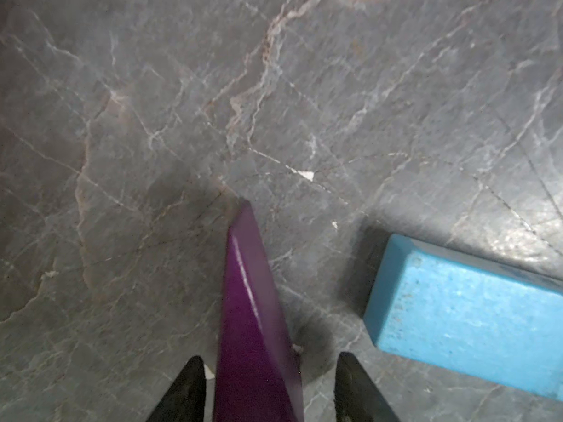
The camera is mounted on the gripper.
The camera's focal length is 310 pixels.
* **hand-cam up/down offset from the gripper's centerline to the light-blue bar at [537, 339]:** 0.8 inches up.
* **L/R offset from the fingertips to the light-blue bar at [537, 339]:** 2.8 inches right.
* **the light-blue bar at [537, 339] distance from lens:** 3.2 inches.
